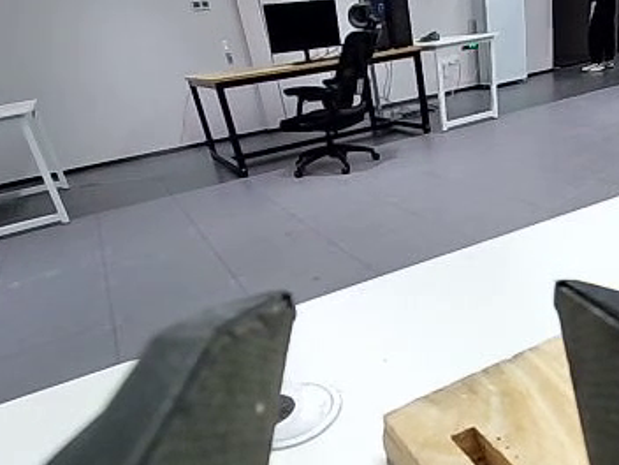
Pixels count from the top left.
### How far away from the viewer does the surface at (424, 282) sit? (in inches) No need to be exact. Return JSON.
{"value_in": 18}

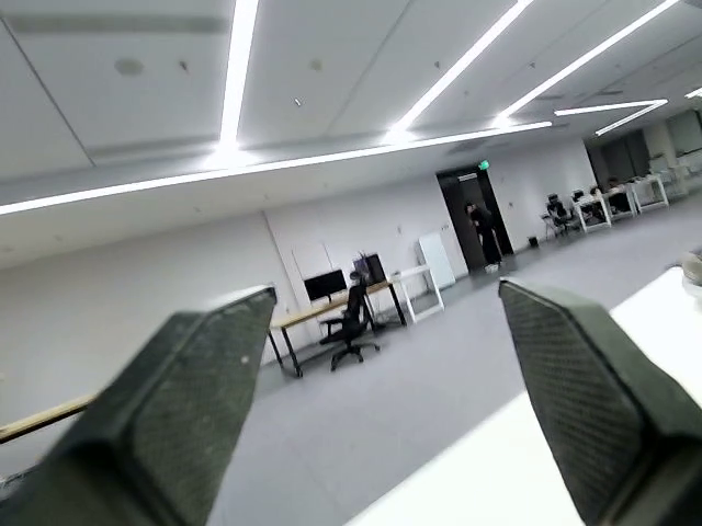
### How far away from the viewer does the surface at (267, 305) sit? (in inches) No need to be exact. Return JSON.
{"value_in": 4}

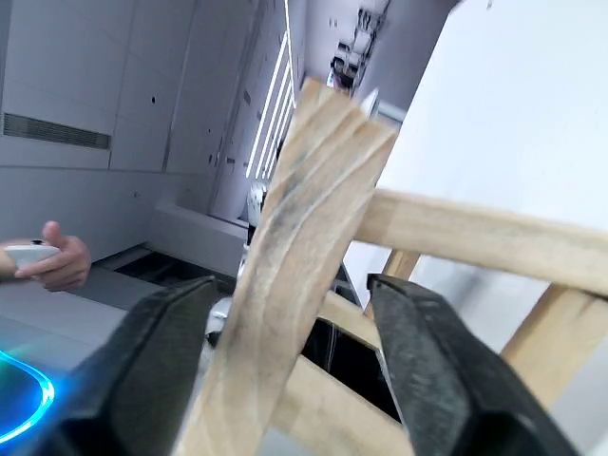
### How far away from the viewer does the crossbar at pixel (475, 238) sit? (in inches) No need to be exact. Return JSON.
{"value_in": 4}

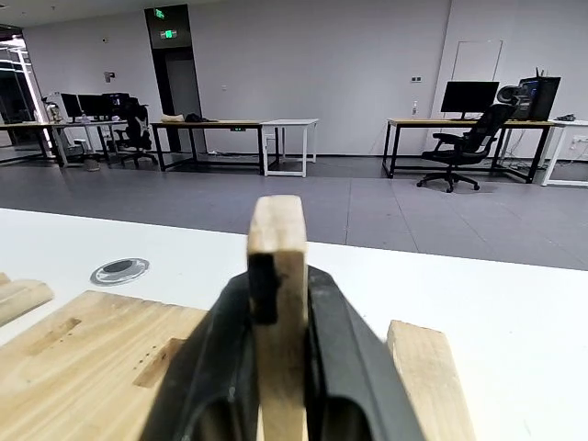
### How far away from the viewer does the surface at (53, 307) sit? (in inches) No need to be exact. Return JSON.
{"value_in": 10}

